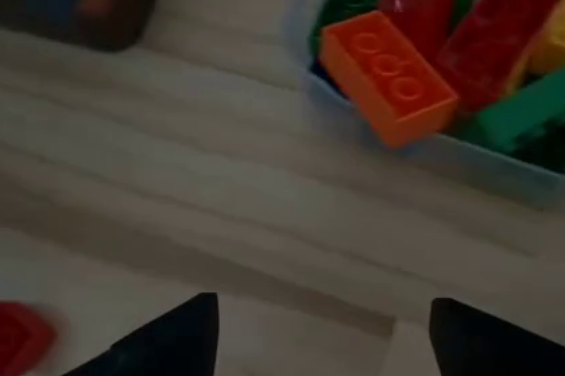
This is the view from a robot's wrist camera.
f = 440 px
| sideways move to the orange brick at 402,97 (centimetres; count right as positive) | +4 |
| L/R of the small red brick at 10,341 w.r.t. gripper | left |
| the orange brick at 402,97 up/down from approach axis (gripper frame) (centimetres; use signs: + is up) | +5 |
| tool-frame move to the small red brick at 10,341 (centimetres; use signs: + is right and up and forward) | [-17, -9, +11] |
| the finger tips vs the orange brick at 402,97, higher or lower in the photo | lower |
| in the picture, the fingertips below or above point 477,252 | below |
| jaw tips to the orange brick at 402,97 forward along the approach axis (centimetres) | 10 |
